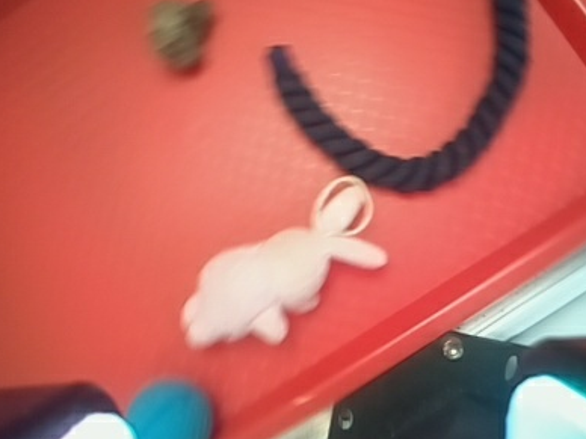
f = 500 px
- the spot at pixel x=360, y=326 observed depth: 248 mm.
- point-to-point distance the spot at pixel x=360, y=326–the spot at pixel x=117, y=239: 136 mm.
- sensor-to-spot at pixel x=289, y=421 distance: 234 mm.
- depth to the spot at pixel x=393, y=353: 229 mm.
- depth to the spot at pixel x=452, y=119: 251 mm.
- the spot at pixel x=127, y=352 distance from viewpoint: 264 mm.
